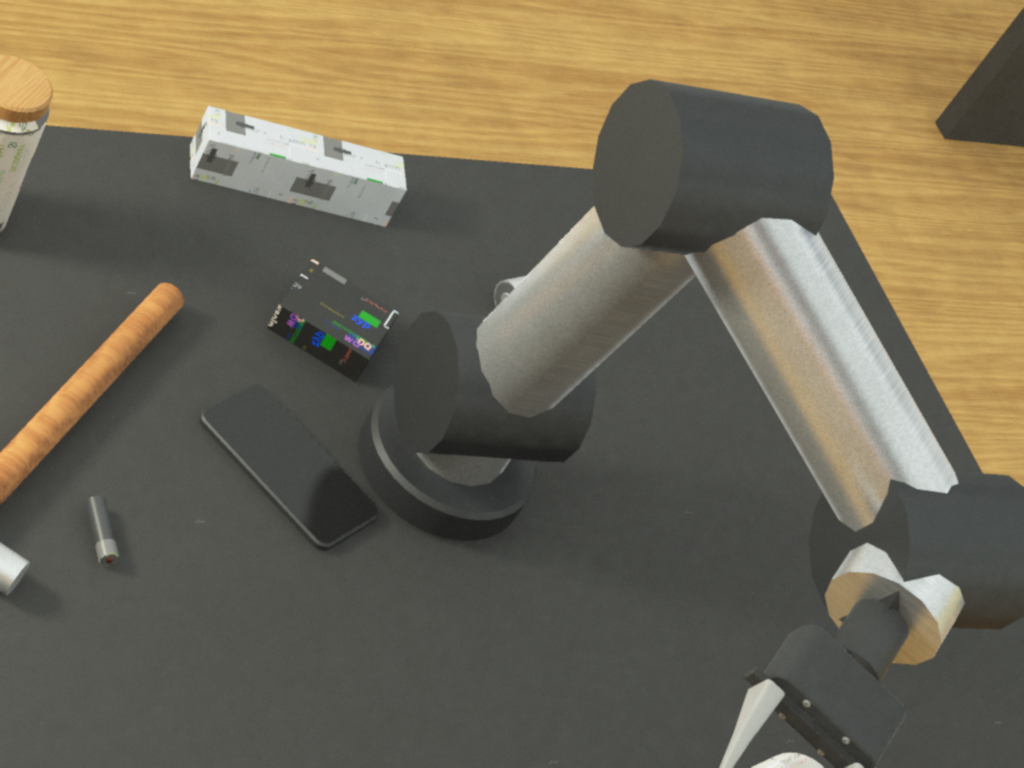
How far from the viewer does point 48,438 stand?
5.109ft

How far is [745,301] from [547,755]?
39.0cm

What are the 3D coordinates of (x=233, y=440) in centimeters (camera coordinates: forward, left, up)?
(165.1, 20.8, -4.2)

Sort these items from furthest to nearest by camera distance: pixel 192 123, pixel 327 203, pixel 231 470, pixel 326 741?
pixel 192 123 → pixel 327 203 → pixel 231 470 → pixel 326 741

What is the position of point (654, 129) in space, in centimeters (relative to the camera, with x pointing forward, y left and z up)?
(138.7, -8.9, 16.0)

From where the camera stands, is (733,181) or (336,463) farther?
(336,463)

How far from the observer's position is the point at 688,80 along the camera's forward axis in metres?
3.436

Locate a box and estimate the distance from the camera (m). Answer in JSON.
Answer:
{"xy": [297, 167], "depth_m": 1.832}

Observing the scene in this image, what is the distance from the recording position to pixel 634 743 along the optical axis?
1.640m

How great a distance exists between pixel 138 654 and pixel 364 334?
0.364 m

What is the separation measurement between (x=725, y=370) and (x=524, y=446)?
0.377m

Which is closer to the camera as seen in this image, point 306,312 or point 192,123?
point 306,312

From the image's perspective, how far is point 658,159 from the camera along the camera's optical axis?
54.34 inches

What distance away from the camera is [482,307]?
6.177ft

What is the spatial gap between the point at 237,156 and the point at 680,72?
1722 millimetres

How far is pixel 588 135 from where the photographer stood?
10.592ft

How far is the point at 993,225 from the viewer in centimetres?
354.5

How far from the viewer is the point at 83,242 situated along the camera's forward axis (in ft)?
5.672
